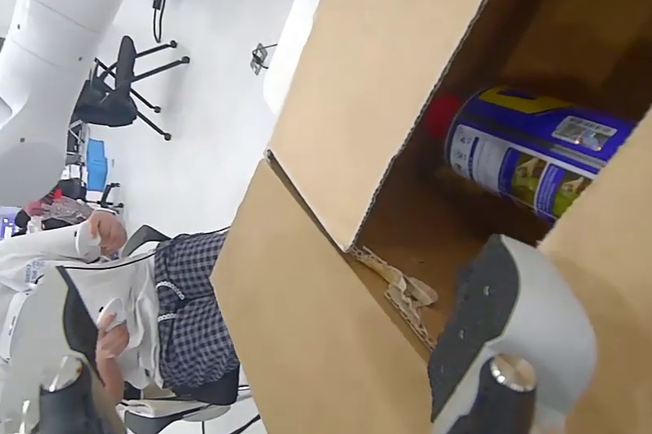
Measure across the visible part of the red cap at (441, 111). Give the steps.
True size ≈ 3.0 cm
Edge pixels: (430, 134), (451, 94)
Size in pixels = √((451 − 430)² + (134 − 94)²) = 45 px
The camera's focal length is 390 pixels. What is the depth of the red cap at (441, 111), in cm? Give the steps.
Depth = focal length × true size / size in pixels = 390 × 3.0 / 45 = 26.0 cm
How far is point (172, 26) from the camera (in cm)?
304.3
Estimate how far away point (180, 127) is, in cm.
276.5
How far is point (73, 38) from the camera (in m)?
0.355
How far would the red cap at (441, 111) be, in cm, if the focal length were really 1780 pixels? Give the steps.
Depth = focal length × true size / size in pixels = 1780 × 3.0 / 45 = 118.7 cm
